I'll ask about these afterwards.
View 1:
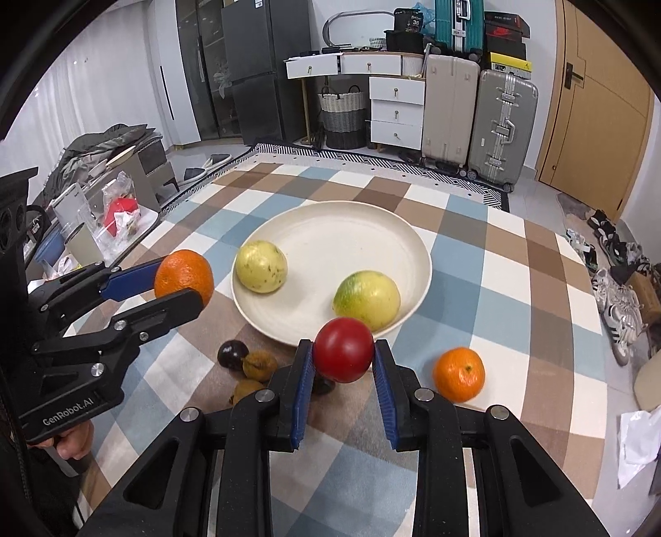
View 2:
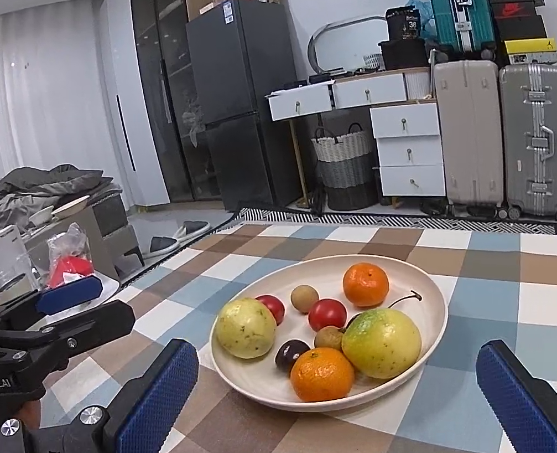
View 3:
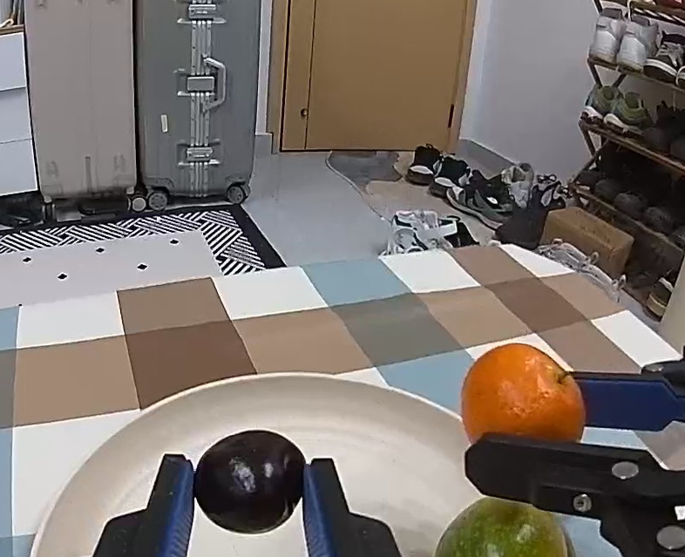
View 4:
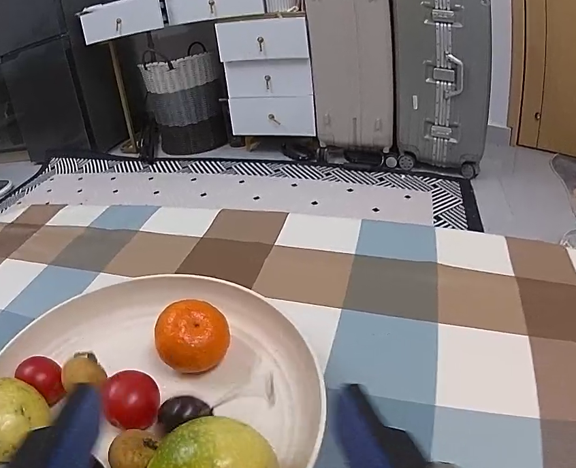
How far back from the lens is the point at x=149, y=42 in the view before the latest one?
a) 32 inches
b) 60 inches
b
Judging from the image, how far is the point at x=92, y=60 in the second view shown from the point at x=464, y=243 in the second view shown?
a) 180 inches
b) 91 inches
a
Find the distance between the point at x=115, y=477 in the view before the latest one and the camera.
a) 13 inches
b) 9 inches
b
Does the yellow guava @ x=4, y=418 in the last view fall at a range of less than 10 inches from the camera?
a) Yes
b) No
a
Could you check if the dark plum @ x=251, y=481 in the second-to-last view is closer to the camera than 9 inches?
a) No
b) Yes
b
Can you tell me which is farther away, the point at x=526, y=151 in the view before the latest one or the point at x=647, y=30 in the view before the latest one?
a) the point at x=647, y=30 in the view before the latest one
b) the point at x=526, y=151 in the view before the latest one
b
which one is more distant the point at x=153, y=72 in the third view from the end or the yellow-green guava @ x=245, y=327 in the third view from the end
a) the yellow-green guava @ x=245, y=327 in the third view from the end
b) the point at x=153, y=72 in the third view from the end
b
